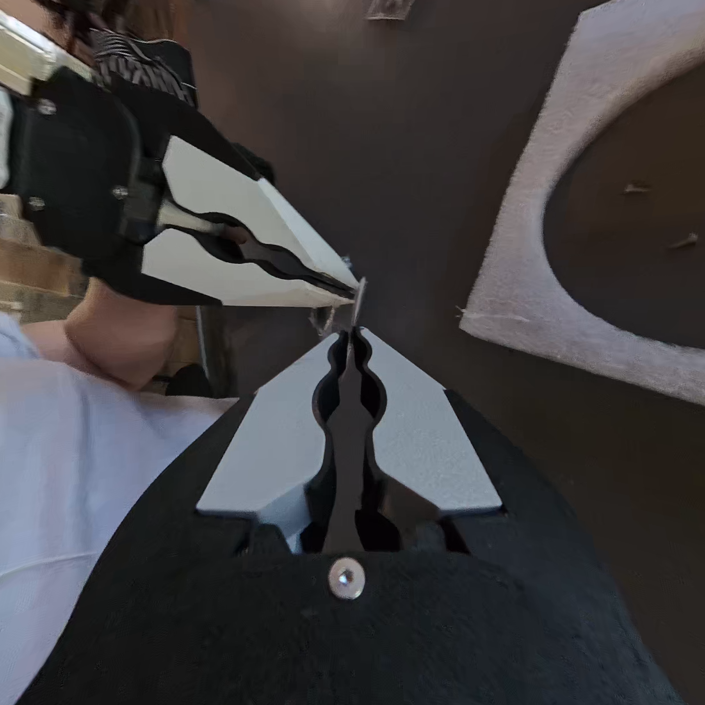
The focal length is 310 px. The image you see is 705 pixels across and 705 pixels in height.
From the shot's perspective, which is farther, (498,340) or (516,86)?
(516,86)

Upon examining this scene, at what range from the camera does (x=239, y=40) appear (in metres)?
0.320

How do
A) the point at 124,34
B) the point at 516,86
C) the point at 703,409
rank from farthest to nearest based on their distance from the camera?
the point at 124,34 > the point at 516,86 > the point at 703,409

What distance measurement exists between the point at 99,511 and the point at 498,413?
210 millimetres

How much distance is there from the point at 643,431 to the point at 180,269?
19.1 cm

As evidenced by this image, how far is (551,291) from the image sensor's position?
108 millimetres

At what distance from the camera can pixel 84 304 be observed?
286 mm

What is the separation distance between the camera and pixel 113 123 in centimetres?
13.4

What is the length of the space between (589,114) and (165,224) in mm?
186

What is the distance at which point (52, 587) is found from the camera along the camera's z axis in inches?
5.56

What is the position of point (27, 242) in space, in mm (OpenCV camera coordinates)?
(-2091, -704, 2042)

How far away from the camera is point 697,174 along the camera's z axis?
0.320 feet

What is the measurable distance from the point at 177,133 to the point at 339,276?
0.090 m

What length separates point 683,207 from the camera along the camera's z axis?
98mm

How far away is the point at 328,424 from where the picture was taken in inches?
7.12

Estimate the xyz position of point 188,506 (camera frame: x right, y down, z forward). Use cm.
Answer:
(-3.4, 3.2, 6.4)

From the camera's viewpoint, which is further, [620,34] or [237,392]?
[237,392]

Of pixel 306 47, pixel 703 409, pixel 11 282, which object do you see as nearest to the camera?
pixel 703 409

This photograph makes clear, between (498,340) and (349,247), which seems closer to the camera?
(498,340)

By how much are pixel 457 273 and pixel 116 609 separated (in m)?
0.148

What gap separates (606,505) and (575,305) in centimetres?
6.5

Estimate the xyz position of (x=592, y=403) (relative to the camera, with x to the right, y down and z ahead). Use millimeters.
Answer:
(81, 18, 106)

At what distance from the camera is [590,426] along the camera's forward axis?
4.14 inches
